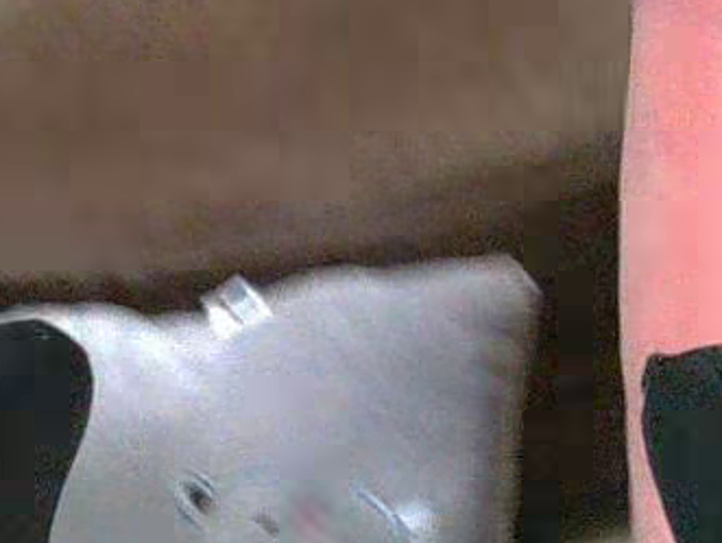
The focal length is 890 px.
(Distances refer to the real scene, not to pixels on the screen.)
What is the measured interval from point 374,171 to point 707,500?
0.277 meters

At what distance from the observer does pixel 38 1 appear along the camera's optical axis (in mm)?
430

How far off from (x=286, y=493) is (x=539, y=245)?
0.155 m

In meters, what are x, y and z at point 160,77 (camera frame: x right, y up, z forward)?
(-0.087, 0.084, 0.383)

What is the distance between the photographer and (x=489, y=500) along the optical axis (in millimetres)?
334

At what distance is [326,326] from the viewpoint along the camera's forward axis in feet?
1.026

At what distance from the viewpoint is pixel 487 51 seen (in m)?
0.359

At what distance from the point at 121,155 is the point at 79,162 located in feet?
0.066

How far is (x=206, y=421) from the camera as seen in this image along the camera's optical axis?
1.032 ft

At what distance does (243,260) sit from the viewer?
0.375 meters

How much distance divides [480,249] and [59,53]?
211 millimetres

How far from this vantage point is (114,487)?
0.327m

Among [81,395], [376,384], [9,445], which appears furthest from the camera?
[376,384]

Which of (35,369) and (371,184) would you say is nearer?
(35,369)

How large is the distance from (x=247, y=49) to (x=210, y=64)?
0.017m

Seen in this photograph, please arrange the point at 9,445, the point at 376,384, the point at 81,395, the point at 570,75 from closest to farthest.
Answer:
the point at 9,445 → the point at 81,395 → the point at 376,384 → the point at 570,75

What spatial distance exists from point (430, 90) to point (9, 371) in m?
0.296

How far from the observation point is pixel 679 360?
100mm

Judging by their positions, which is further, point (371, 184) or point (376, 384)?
point (371, 184)

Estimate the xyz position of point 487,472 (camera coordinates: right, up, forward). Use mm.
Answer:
(46, -74, 329)

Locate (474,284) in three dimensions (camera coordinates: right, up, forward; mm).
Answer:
(39, -5, 314)

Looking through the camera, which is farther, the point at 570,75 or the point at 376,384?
the point at 570,75

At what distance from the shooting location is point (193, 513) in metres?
0.318
